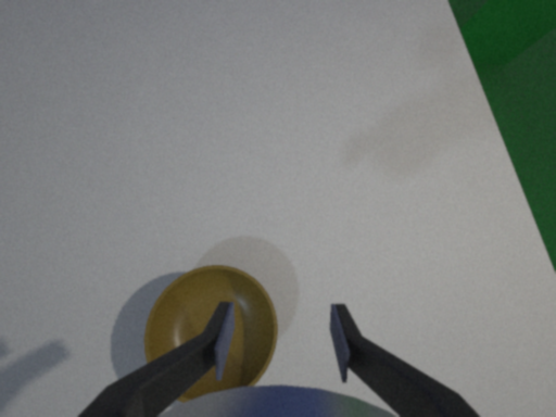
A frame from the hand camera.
Which has the larger depth value, pixel [352, 151] or the bowl at pixel [194, 311]? Reply in plain English. Answer: Pixel [352, 151] is further.
Depth of pixel [352, 383] from the viewer? No need to be exact. Reply in plain English. Answer: I'd say 26 cm.
How far does the camera sit from pixel [62, 141]? No need to be exact. Reply in plain English. Answer: Somewhere near 25 cm.
Answer this for the image: pixel [520, 136] closer to the camera than pixel [37, 68]? Answer: No
Report the depth value at pixel [251, 57]. No need to be exact. Reply in plain English. Answer: 34 cm or so.
distance from camera to pixel [430, 304]? No need to be exact. Reply in plain English. Answer: 31 cm from the camera.
Calculate the distance from the bowl at pixel [194, 311] to pixel [251, 57]. No need to be exact. Reply in plain English. Answer: It comes to 28 cm.
Between pixel [62, 141] and pixel [520, 136], what's the distance? No need to be exact. Reply in plain English. Answer: I get 239 cm.
